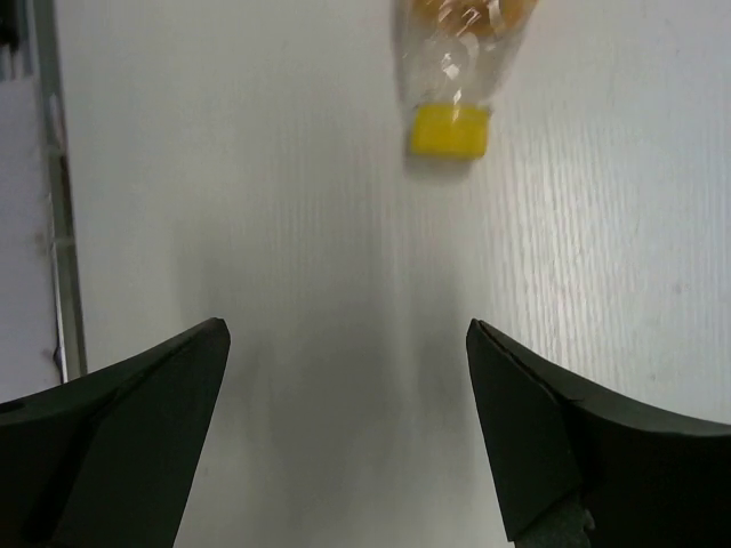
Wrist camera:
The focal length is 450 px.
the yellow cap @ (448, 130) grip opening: 22 millimetres
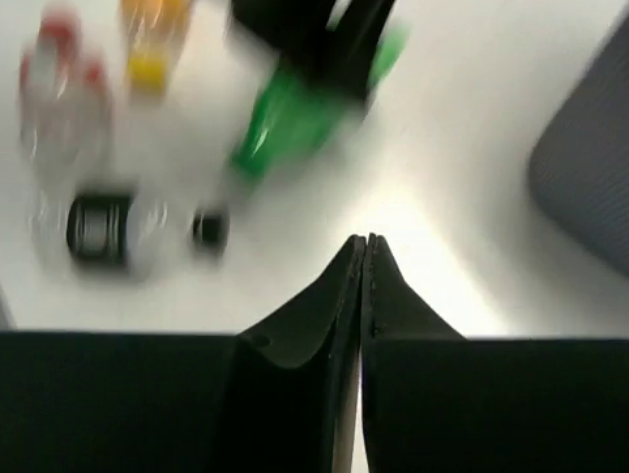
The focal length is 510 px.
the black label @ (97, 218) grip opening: 40 millimetres
